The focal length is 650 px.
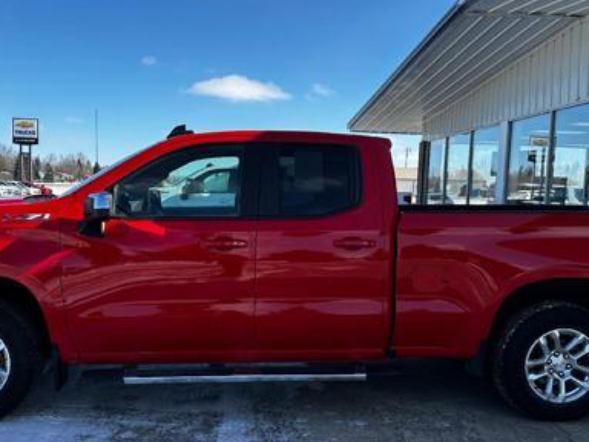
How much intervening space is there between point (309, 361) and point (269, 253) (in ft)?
2.67

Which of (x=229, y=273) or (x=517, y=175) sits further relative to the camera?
(x=517, y=175)

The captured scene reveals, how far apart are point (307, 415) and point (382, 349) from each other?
28.1 inches

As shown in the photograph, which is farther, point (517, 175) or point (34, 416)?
point (517, 175)

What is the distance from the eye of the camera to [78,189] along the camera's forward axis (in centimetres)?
419

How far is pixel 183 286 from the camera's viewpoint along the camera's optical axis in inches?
160

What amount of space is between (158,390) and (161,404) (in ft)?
1.08

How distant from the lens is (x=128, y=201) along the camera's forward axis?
416 centimetres

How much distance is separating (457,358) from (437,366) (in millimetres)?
1176

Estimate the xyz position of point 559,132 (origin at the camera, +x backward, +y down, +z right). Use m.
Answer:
(-10.73, -1.43, 4.32)

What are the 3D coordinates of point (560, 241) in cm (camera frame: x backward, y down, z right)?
(-431, 14, 176)

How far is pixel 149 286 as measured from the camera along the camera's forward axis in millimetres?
4061

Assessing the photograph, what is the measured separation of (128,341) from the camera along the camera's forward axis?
4.11 m

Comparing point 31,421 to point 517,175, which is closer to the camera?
point 31,421

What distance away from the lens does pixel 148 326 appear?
409 centimetres

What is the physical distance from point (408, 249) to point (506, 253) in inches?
25.9

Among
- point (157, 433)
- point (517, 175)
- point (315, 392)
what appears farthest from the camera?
point (517, 175)

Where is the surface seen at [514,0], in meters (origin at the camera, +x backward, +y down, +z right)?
(-8.10, -2.67, 2.68)

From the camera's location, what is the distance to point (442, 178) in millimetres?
19100

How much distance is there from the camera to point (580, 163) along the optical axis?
10003mm

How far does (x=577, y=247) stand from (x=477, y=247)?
68 cm

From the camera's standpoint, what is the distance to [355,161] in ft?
14.4

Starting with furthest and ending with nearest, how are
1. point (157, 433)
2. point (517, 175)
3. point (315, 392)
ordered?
1. point (517, 175)
2. point (315, 392)
3. point (157, 433)
